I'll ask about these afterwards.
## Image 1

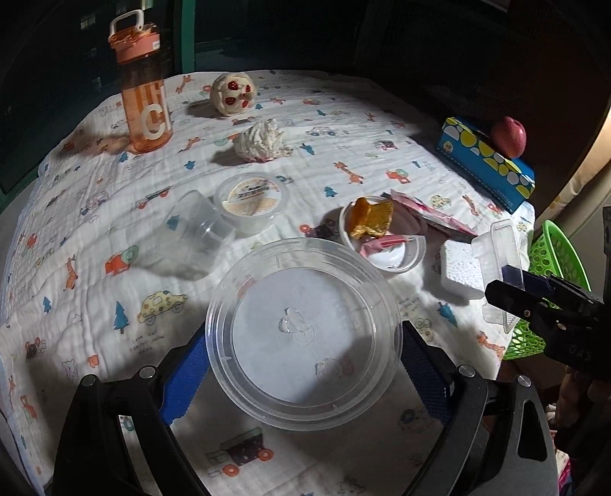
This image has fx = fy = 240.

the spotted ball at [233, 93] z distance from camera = 31.5 cm
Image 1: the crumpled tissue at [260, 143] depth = 25.4 cm
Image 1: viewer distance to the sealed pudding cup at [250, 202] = 20.7 cm
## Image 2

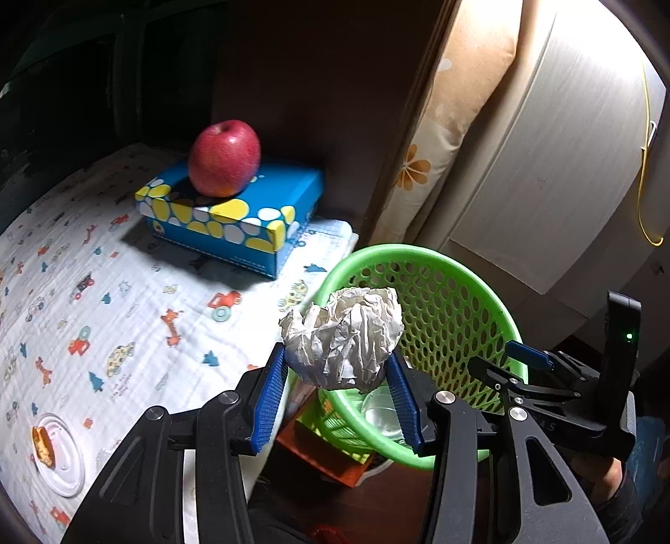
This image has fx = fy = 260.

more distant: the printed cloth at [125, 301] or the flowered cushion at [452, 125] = the flowered cushion
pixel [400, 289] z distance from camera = 37.0 cm
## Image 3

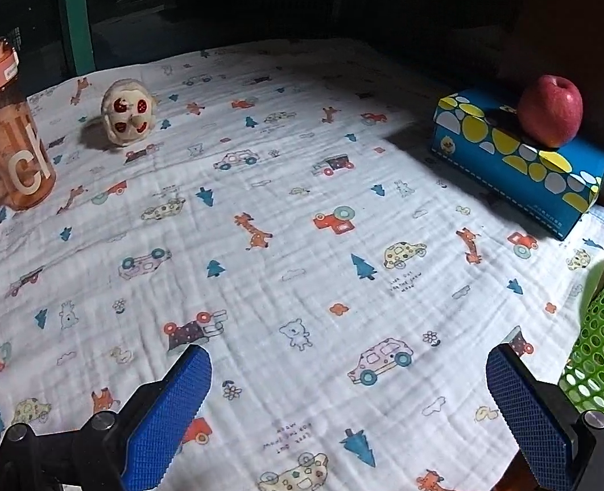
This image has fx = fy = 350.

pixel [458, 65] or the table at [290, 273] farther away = pixel [458, 65]
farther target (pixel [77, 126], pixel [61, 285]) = pixel [77, 126]
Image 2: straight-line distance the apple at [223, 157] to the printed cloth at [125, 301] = 21.5 cm
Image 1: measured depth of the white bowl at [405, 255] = 23.6 cm
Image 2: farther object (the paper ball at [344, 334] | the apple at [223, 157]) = the apple
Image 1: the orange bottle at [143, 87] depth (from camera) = 20.1 cm
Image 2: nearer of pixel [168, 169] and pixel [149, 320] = pixel [149, 320]
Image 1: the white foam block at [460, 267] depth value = 20.6 cm
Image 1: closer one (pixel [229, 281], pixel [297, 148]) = pixel [229, 281]
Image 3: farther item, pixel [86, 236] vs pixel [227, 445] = pixel [86, 236]
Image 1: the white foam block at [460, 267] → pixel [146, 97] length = 45.4 cm
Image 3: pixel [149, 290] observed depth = 28.9 cm
